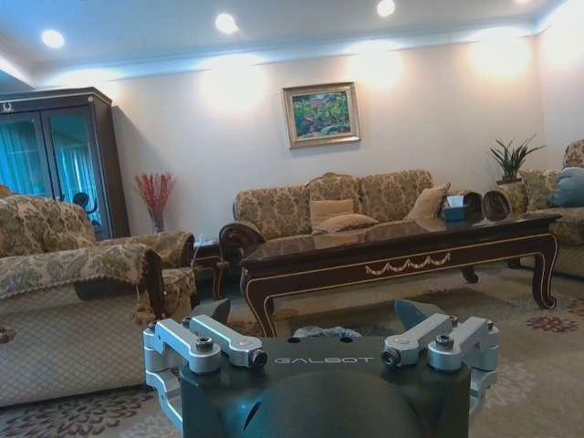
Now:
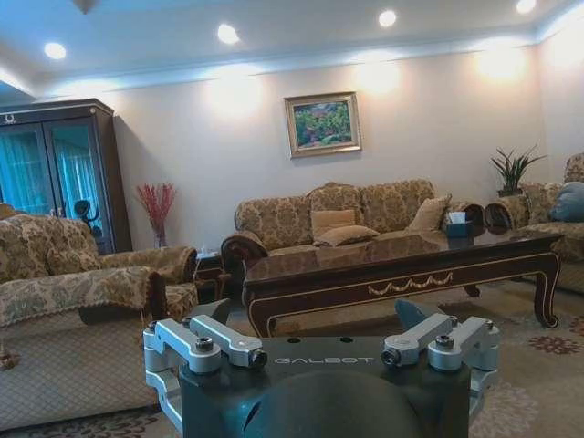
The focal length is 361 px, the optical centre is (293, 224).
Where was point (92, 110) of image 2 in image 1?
[90, 99]
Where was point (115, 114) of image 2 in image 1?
[113, 104]
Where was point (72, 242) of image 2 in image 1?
[69, 225]
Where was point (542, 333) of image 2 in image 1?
[540, 314]
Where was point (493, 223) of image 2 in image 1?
[491, 210]
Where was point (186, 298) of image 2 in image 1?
[183, 280]
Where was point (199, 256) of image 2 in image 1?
[197, 244]
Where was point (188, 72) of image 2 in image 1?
[187, 62]
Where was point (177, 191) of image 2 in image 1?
[176, 181]
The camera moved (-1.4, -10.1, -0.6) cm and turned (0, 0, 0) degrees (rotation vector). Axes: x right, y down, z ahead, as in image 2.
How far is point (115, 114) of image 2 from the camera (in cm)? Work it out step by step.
Same point in image 1: (113, 104)
Lens distortion: small
Without the rotation = (113, 104) rotated by (0, 0, 0) degrees = (113, 104)
Parallax in y = 104 - 114 = -10 px
Pixels from centre = 104 - 224 = -120 px
Depth = (focal length × move down - pixels from centre × move ahead) / parallax = (361 × (-10.1) - (-120) × (-0.6)) / (-10) = (-3646.1 - 72) / (-10) = -3718.1 / (-10) = 371.8 cm
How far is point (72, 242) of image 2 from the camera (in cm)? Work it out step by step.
Same point in image 1: (69, 225)
Lens distortion: small
Without the rotation = (69, 225) rotated by (0, 0, 0) degrees = (69, 225)
Parallax in y = 225 - 242 = -17 px
Pixels from centre = 225 - 224 = 1 px
Depth = (focal length × move down - pixels from centre × move ahead) / parallax = (361 × (-10.1) - 1 × (-0.6)) / (-17) = (-3646.1 - (-0.6)) / (-17) = -3645.5 / (-17) = 214.4 cm
